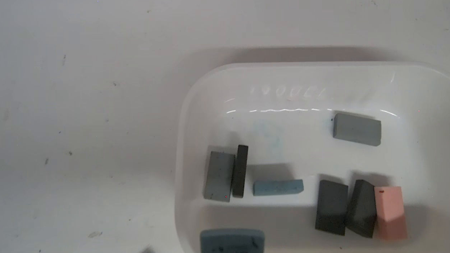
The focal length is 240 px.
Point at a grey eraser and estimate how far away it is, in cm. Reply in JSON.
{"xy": [353, 129], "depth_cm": 24.8}
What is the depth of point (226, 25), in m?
0.303
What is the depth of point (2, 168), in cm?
25.5
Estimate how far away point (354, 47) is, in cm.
28.9
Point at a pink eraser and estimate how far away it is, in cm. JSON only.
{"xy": [391, 226], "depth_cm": 21.7}
